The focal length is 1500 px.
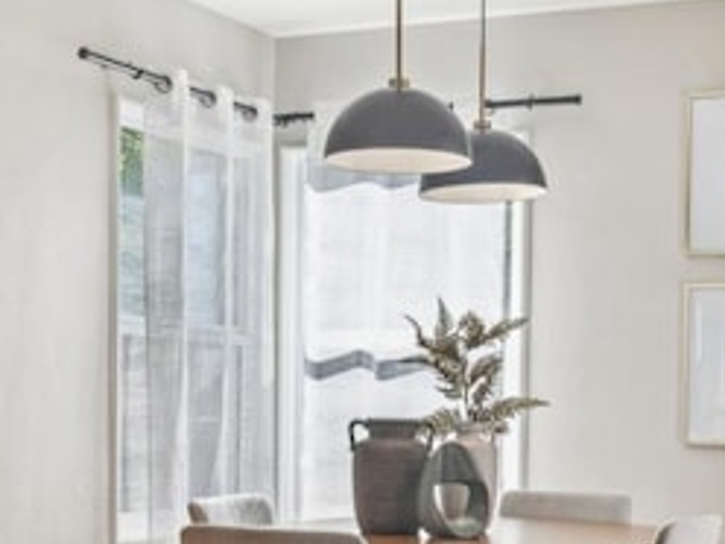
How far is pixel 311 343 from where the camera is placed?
5.77 m

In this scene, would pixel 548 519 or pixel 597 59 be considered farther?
pixel 597 59

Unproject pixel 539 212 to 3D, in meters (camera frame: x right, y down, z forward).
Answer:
(0.64, -0.21, 5.43)

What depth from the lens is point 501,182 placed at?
4192mm

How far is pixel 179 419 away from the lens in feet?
16.7

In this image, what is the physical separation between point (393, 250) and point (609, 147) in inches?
35.4

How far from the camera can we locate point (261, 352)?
5.62 meters

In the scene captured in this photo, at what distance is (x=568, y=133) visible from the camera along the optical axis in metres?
5.41

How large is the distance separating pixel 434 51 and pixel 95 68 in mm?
1335

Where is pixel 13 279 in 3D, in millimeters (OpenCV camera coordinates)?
(-1046, 26, 4592)

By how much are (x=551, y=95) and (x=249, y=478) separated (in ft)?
5.80

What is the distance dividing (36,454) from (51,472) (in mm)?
89

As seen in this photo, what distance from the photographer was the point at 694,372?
5.11 metres

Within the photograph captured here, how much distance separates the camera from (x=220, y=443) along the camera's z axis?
5319 millimetres

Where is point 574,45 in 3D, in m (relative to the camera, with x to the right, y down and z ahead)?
(0.76, -0.80, 5.42)

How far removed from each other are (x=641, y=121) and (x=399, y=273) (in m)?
1.06

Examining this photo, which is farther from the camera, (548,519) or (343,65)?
(343,65)

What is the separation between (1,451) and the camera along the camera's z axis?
4504 mm

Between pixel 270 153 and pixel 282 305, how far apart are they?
576mm

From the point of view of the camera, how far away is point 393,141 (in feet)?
11.8
